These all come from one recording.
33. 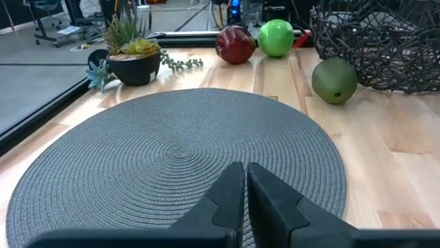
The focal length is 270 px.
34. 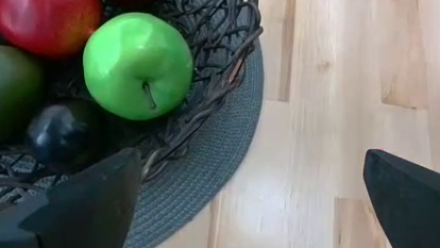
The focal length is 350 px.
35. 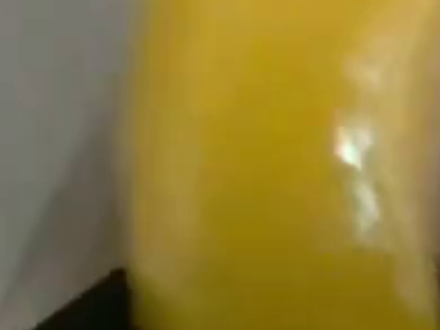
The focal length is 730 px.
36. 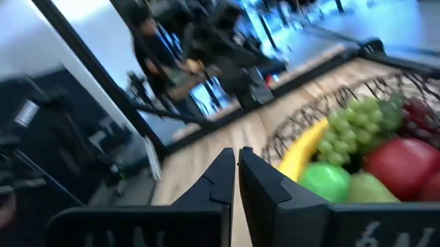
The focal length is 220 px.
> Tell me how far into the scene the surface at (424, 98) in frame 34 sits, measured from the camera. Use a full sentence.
The surface at (424, 98) in frame 34 is at a depth of 13.4 inches.
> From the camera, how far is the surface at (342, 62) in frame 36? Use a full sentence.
The surface at (342, 62) in frame 36 lies at roughly 31.4 inches from the camera.
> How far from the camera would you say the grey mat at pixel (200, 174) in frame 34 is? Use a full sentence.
The grey mat at pixel (200, 174) in frame 34 lies at roughly 11.9 inches from the camera.
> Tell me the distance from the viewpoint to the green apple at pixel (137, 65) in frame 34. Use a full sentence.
In camera coordinates, the green apple at pixel (137, 65) in frame 34 has a depth of 9.2 inches.
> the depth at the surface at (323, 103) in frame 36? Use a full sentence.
From where the picture was taken, the surface at (323, 103) in frame 36 is about 26.1 inches away.
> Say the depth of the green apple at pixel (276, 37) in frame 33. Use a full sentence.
The distance from the camera to the green apple at pixel (276, 37) in frame 33 is 22.0 inches.
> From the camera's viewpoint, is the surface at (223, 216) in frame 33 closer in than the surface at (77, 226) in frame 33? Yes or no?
yes
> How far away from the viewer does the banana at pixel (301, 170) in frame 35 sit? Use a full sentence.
Along the camera's viewing axis, the banana at pixel (301, 170) in frame 35 is 3.2 inches out.
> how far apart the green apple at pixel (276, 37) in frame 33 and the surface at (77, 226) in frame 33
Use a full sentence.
From the green apple at pixel (276, 37) in frame 33 to the surface at (77, 226) in frame 33 it is 19.0 inches.
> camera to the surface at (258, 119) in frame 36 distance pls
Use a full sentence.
The range from the camera to the surface at (258, 119) in frame 36 is 31.1 inches.
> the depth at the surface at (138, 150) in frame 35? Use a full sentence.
The distance between the lens and the surface at (138, 150) in frame 35 is 3.4 inches.
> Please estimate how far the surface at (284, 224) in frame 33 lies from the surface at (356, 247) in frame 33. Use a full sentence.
Measured in 3D, the distance from the surface at (284, 224) in frame 33 to the surface at (356, 247) in frame 33 is 1.0 inches.
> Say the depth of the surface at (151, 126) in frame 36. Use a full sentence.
From the lens, the surface at (151, 126) in frame 36 is about 33.1 inches away.
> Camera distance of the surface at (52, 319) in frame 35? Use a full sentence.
The distance from the camera to the surface at (52, 319) in frame 35 is 3.4 inches.
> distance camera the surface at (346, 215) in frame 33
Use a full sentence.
The distance from the camera to the surface at (346, 215) in frame 33 is 9.4 inches.
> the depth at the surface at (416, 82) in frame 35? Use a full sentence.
The camera's distance to the surface at (416, 82) in frame 35 comes out to 3.3 inches.
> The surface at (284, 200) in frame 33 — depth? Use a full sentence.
The surface at (284, 200) in frame 33 has a depth from the camera of 2.8 inches.
